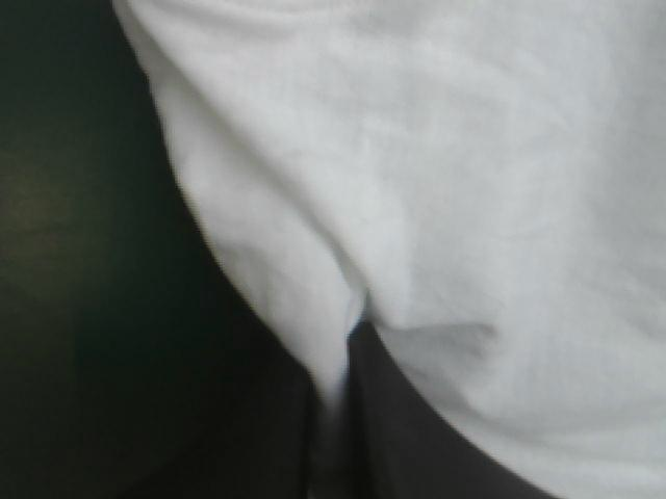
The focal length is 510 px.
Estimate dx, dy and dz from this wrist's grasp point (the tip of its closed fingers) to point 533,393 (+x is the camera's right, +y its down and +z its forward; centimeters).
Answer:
(4.6, 0.8, 0.0)

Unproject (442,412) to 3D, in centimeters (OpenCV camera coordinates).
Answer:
(2.6, 4.4, 12.0)

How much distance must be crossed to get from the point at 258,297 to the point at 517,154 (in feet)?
0.21

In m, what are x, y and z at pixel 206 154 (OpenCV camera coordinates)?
(-0.024, -0.014, 0.100)

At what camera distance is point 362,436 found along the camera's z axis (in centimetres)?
7.9

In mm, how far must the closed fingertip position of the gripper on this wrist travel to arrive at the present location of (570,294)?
58

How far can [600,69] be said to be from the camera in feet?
0.38

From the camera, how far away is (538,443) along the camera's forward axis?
12.7 cm

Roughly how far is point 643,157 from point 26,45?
0.13 metres

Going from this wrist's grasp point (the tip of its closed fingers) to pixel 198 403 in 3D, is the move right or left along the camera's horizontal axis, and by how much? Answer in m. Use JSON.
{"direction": "left", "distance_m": 0.032}

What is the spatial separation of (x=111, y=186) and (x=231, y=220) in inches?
1.12

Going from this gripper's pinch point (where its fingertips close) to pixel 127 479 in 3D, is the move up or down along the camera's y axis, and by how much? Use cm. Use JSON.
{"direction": "down", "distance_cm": 2.8}

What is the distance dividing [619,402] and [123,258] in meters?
0.12

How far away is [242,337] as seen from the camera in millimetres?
117

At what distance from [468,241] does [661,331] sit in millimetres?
54

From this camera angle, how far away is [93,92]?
0.345 feet

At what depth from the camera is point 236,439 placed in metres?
0.07

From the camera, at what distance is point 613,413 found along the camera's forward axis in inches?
4.93

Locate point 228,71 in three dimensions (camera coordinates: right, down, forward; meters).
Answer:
(-0.019, -0.028, 0.096)

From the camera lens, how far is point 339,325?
4.04 inches

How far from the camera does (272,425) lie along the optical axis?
75 millimetres
